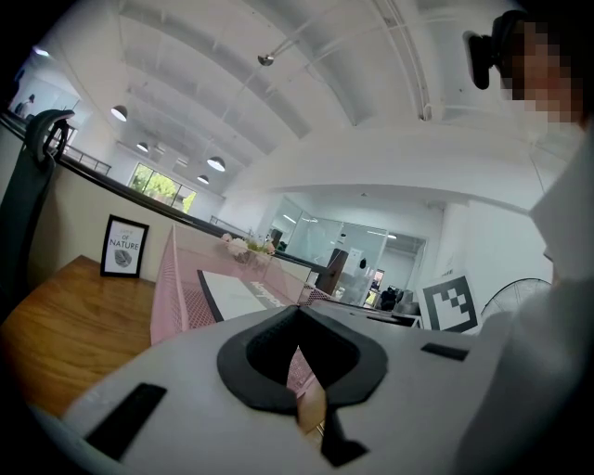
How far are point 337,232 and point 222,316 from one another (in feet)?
12.528

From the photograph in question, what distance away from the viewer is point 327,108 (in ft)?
6.578

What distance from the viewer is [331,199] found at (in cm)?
410.7

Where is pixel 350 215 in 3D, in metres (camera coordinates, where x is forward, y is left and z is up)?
(3.639, -1.422, 0.565)

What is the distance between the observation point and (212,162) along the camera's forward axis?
2902 mm

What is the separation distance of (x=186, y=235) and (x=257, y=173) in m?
4.174

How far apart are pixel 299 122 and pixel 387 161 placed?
2.249m

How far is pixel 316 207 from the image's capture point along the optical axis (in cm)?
445.3

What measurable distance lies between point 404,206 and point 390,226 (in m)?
0.614

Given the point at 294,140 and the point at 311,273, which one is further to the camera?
the point at 294,140

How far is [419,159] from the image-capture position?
47.49 inches

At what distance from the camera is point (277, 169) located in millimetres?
3183

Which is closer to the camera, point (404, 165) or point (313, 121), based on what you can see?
point (404, 165)

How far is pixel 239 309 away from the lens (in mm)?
165

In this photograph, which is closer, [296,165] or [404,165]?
[404,165]

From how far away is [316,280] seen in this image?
4.574 ft

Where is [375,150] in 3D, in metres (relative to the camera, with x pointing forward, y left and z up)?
(1.632, -1.082, 1.199)

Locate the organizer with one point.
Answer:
(176,288)
